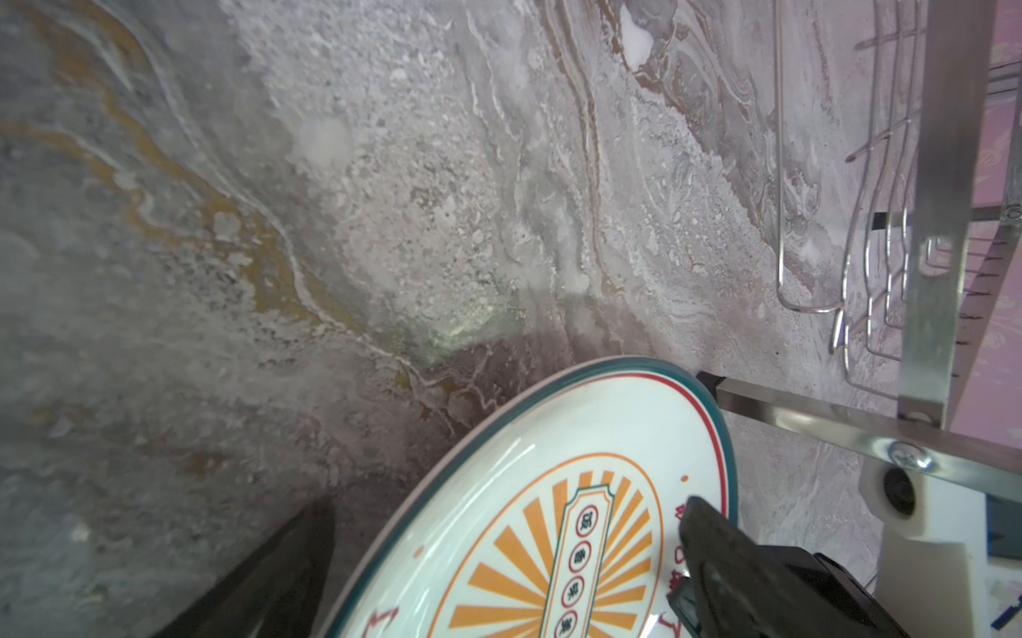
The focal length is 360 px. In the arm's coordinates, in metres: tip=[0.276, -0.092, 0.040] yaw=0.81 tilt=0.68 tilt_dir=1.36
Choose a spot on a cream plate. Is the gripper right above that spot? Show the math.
Cream plate: at (530, 541)
Spot straight below the gripper: (485, 493)
Gap right in the image ~ 0.022 m
Gap up in the image ~ -0.029 m
Image right, in the arm's axes = (cos(yaw), sin(yaw)) = (cos(0.81), sin(0.81)) = (0.689, 0.724)
Image up, in the arm's axes = (-sin(yaw), cos(yaw)) = (-0.724, 0.689)
Move = gap right * image right + gap up * image up = 0.022 * (0.689, 0.724) + (-0.029) * (-0.724, 0.689) = (0.036, -0.004) m
Goal = tip + move = (0.276, -0.092) + (0.036, -0.004) = (0.312, -0.096) m
Length of the move = sqrt(0.036**2 + (-0.004)**2) = 0.036 m
Lined up (within 0.02 m)? 0.036 >= 0.02, so no
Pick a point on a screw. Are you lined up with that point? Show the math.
Screw: at (906, 455)
Spot straight below the gripper: (485, 493)
Gap right in the image ~ 0.136 m
Gap up in the image ~ -0.003 m
Image right, in the arm's axes = (cos(yaw), sin(yaw)) = (cos(0.81), sin(0.81)) = (0.689, 0.724)
Image up, in the arm's axes = (-sin(yaw), cos(yaw)) = (-0.724, 0.689)
Move = gap right * image right + gap up * image up = 0.136 * (0.689, 0.724) + (-0.003) * (-0.724, 0.689) = (0.096, 0.096) m
Goal = tip + move = (0.276, -0.092) + (0.096, 0.096) = (0.372, 0.004) m
Length of the move = sqrt(0.096**2 + 0.096**2) = 0.136 m
Lined up (within 0.02 m)? 0.136 >= 0.02, so no
